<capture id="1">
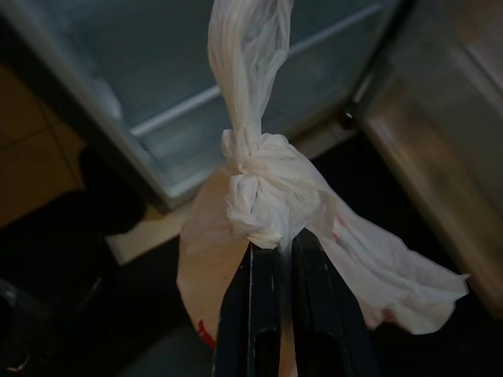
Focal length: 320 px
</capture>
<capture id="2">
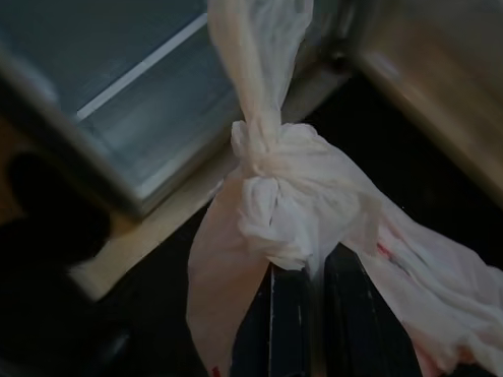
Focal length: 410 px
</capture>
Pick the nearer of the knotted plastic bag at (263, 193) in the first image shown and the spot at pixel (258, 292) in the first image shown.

The spot at pixel (258, 292) in the first image shown

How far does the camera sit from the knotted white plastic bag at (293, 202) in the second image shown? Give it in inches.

3.9 inches

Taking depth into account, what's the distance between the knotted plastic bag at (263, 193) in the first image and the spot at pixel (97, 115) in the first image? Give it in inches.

12.2 inches

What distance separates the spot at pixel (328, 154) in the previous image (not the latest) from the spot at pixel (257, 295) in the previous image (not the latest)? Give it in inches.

31.3 inches

